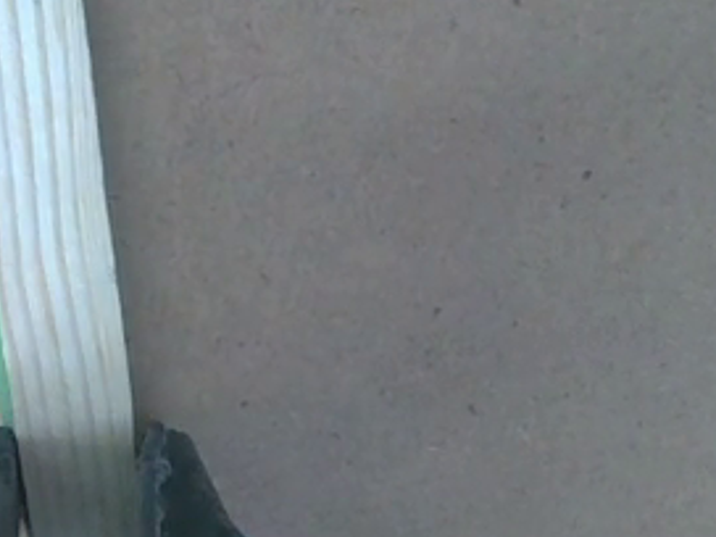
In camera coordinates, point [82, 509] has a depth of 14.2 cm.
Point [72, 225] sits 13.1 cm from the camera.
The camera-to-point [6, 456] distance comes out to 12.6 cm.
